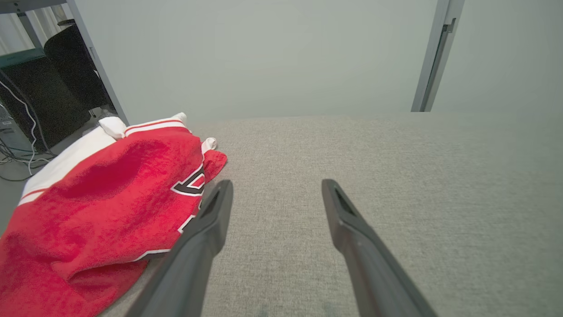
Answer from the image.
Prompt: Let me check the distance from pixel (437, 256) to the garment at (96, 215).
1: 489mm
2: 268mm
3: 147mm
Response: 2

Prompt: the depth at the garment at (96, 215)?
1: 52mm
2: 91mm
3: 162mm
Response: 3

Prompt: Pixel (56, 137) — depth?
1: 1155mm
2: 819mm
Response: 1

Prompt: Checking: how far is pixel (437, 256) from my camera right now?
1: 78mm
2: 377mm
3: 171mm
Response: 3

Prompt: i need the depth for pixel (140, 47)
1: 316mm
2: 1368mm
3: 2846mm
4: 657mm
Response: 4

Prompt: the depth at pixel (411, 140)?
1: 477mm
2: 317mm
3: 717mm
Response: 2

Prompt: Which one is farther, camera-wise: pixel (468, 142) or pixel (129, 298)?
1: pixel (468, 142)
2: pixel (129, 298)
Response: 1

